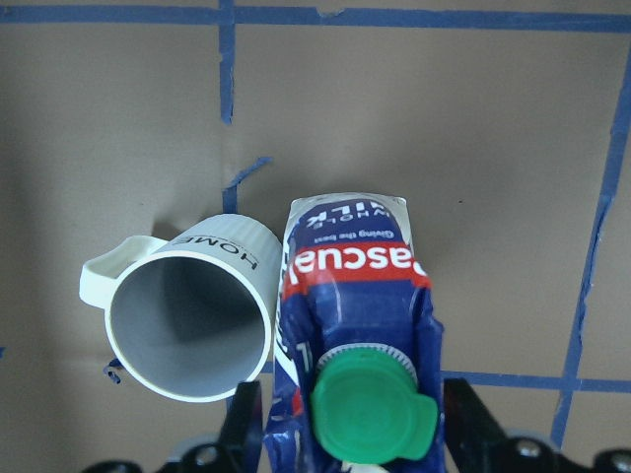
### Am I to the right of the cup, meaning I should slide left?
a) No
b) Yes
b)

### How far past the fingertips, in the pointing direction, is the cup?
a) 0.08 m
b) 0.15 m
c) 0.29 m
b)

